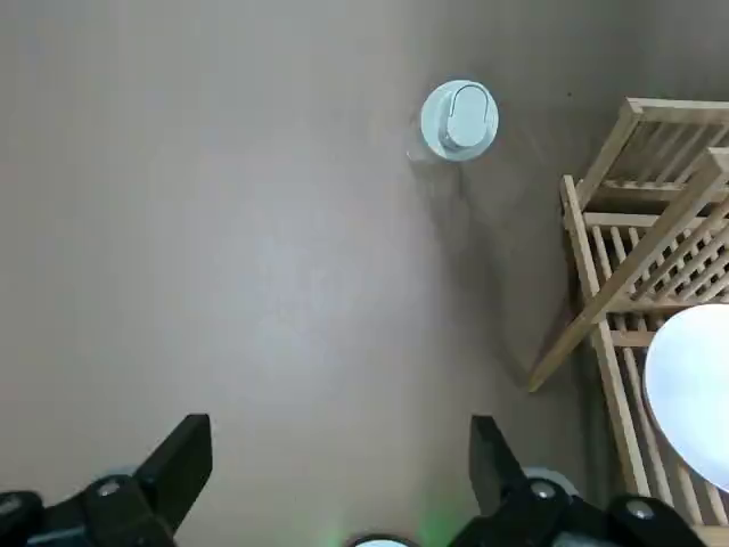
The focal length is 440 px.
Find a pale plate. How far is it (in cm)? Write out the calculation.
Position in the image: (695, 383)
Endpoints: (685, 310), (685, 463)
Size in pixels = 463 − 310 = 153 px
True size ≈ 14.9 cm
Depth = focal length × true size ÷ size in pixels = 440 × 14.9 ÷ 153 = 42.8 cm
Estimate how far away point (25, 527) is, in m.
0.090
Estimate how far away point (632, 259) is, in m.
0.394
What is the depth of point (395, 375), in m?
0.641
